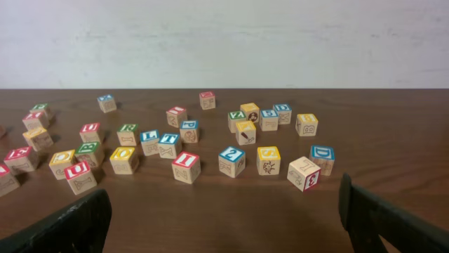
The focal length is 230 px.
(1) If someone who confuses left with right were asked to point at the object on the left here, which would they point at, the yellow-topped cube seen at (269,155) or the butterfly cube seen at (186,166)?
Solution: the yellow-topped cube
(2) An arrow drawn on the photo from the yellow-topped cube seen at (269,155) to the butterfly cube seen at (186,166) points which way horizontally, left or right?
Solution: left
